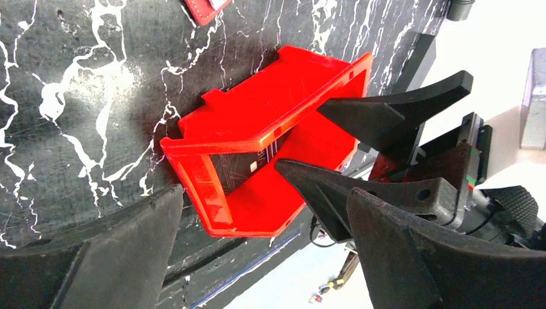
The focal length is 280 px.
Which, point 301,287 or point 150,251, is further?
point 301,287

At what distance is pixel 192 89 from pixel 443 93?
189 millimetres

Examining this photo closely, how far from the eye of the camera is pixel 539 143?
15.5 cm

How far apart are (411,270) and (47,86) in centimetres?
18.5

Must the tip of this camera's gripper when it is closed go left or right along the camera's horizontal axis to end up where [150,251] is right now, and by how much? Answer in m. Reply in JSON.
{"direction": "left", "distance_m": 0.044}

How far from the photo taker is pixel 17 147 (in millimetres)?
147

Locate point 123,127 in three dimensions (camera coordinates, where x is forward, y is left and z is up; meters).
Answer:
(0.186, 0.097, 0.020)

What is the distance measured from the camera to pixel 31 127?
148 millimetres

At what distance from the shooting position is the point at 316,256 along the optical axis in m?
0.702

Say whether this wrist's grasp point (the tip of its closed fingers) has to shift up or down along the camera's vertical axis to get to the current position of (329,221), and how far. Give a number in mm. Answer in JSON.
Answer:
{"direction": "down", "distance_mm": 34}

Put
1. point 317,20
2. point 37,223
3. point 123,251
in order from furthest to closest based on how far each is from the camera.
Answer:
point 317,20, point 37,223, point 123,251

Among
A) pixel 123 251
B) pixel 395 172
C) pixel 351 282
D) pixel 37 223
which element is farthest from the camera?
pixel 351 282

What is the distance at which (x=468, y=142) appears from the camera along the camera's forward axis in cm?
18.1

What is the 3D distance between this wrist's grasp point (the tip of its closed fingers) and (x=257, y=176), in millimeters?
160

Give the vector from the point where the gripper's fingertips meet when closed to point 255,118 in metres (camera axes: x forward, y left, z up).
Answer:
(0.042, 0.006, 0.044)

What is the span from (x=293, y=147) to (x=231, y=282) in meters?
0.226

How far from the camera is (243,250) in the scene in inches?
15.72

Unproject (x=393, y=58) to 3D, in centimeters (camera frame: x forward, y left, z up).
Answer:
(49.9, -22.6, 17.8)

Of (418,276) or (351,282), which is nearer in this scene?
(418,276)

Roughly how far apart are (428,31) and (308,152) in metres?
0.473

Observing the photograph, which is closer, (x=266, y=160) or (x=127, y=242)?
(x=127, y=242)

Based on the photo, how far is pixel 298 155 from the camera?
321 millimetres

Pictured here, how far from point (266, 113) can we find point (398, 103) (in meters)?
0.114

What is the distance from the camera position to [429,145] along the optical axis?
0.222 meters

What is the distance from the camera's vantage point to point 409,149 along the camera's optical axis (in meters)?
0.227

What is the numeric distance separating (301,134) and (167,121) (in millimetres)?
168

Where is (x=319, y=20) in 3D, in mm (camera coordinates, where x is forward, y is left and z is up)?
(292, -55, 144)
